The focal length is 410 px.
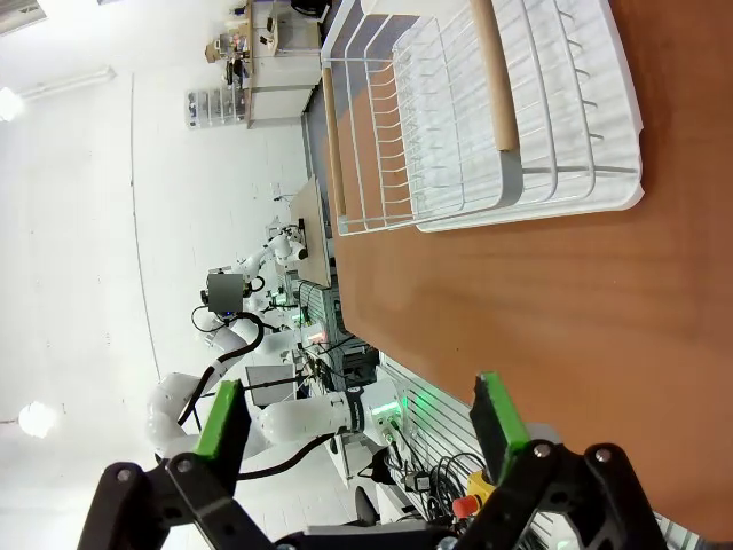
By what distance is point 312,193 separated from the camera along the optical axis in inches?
83.46

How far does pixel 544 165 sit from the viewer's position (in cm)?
37.8

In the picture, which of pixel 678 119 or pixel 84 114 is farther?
pixel 84 114

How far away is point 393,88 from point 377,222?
12.24 inches

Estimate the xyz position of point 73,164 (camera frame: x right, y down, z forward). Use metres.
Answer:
(-2.912, -1.178, 3.272)

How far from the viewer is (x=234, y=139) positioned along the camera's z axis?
3901 millimetres

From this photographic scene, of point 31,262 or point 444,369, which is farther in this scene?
point 31,262

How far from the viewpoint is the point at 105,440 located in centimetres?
341.6

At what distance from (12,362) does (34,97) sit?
108.70 inches

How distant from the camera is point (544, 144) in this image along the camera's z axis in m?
0.373

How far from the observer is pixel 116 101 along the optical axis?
340.9 centimetres

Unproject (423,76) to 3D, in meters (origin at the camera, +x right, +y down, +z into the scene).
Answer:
(0.086, -0.316, 0.577)

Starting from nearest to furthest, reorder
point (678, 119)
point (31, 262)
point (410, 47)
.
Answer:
point (678, 119) < point (410, 47) < point (31, 262)

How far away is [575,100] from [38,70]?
4.730 meters

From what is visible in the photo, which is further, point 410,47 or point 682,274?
point 410,47

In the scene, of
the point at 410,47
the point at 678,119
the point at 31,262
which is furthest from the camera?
the point at 31,262

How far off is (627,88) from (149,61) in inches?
175.56

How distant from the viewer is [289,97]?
153.40 inches

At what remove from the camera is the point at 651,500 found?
271mm

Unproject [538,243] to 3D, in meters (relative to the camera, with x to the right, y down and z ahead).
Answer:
(0.182, -0.042, 0.414)

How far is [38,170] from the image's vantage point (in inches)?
122.98

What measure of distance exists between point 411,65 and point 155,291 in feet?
12.221

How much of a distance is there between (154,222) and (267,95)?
5.513 ft
